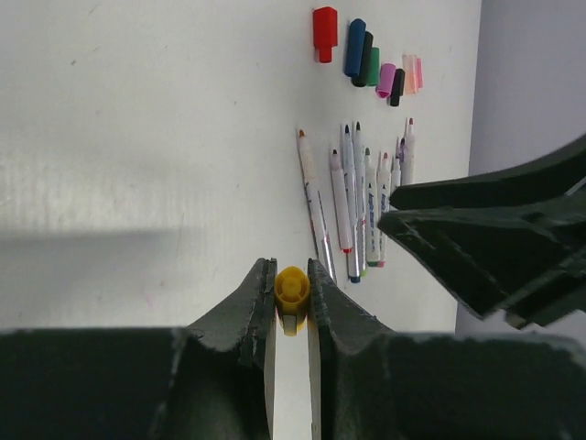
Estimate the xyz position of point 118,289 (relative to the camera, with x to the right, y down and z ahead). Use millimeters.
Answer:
(-76, 28, 155)

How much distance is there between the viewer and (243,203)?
0.209 m

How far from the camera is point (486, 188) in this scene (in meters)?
0.212

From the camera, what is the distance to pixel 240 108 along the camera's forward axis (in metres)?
0.200

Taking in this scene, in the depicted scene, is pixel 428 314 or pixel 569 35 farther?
pixel 569 35

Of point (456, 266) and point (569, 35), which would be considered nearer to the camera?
point (456, 266)

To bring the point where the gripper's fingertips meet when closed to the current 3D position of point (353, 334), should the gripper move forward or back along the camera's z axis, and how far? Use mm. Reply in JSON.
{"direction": "back", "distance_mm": 75}

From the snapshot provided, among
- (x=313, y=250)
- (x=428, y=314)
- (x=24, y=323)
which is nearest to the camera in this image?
(x=24, y=323)

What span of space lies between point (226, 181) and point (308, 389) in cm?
18.3

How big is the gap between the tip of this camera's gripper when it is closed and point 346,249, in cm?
15.9

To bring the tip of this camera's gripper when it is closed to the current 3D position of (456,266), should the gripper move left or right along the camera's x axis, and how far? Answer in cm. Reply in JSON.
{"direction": "right", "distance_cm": 9.3}

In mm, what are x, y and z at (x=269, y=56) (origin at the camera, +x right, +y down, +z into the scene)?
(-14, -100, 215)

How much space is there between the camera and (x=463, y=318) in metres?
0.696

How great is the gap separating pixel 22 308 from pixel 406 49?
39.1 centimetres

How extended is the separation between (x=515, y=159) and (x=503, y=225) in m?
0.545

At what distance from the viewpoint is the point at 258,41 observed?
0.677 ft

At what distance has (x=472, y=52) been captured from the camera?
594mm

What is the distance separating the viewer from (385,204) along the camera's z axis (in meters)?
0.346

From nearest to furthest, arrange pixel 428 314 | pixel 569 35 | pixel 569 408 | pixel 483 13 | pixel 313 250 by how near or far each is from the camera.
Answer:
pixel 569 408
pixel 313 250
pixel 428 314
pixel 569 35
pixel 483 13

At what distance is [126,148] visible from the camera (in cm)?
15.2

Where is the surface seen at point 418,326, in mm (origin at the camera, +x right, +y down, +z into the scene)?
(173, 142, 493)

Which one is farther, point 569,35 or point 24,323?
point 569,35

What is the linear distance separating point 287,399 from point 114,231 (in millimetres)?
182

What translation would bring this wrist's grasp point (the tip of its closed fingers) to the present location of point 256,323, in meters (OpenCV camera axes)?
(-0.009, 0.005, -0.067)

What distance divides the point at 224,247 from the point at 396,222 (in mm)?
101

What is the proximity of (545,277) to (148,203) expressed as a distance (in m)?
0.195

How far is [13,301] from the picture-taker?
12.5 cm
